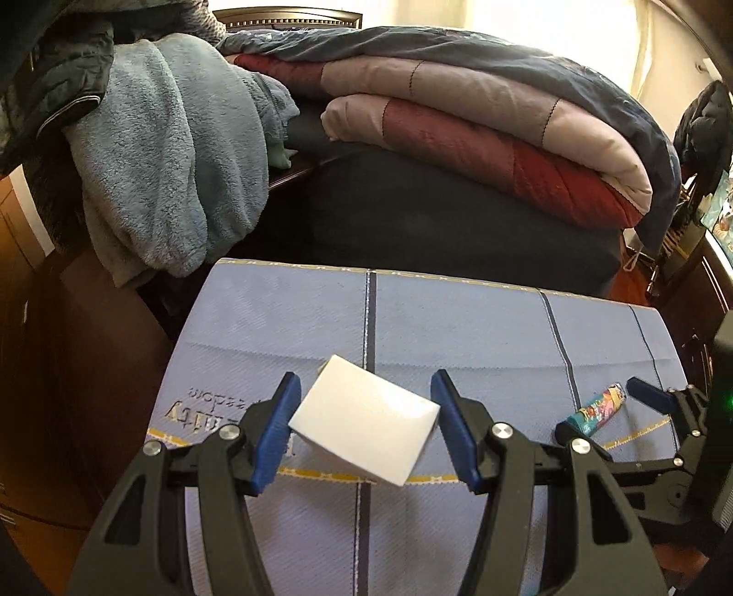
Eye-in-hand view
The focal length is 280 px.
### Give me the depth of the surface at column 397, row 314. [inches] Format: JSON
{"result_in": 8.1}

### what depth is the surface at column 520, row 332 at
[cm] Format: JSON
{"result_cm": 20.4}

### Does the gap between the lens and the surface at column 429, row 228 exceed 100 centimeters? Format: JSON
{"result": false}

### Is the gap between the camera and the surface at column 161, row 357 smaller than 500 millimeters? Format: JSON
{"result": false}

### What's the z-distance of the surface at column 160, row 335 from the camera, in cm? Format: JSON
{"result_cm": 71.4}

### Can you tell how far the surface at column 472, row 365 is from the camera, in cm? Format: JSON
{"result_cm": 18.3}

